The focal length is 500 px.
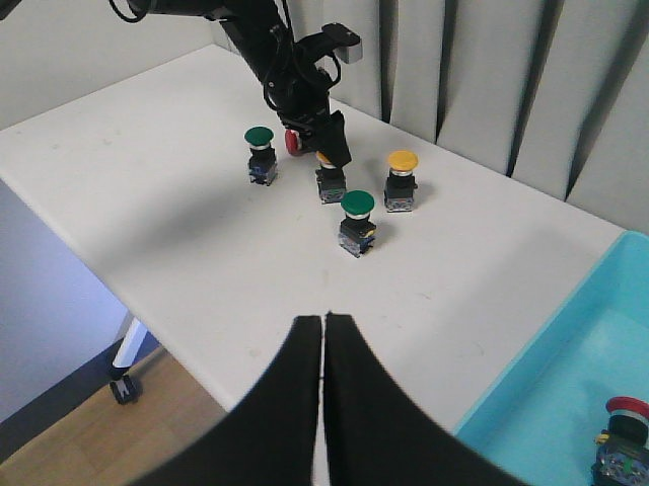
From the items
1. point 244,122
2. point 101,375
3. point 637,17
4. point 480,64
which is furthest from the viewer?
point 101,375

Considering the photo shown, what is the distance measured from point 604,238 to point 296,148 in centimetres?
42.9

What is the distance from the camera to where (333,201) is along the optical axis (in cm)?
67.8

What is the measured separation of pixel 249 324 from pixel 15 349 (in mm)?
720

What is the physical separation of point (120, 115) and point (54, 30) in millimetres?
157

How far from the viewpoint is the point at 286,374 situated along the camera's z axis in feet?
0.28

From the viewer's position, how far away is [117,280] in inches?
23.27

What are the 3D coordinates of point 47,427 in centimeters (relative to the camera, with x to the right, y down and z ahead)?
(-65.3, 46.9, 119.9)

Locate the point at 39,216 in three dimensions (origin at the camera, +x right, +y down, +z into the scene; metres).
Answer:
(-0.383, -0.020, 0.683)

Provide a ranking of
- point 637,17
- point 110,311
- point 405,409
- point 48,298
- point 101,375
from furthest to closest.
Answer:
point 101,375, point 110,311, point 48,298, point 637,17, point 405,409

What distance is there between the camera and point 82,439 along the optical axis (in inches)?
47.10

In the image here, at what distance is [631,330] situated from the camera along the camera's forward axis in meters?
0.52

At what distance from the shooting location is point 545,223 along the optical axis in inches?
25.32

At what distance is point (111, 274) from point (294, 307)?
8.89 inches

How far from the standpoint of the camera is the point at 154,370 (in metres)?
1.32

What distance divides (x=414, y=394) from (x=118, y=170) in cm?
53.0

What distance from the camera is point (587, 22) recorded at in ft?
1.67

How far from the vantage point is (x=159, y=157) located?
0.76m

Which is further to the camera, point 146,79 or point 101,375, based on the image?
point 101,375

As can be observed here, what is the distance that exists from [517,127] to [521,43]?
12.3cm

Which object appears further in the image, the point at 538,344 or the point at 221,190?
the point at 221,190

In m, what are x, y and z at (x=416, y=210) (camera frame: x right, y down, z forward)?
(0.127, -0.028, 0.667)

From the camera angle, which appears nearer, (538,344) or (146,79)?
(538,344)
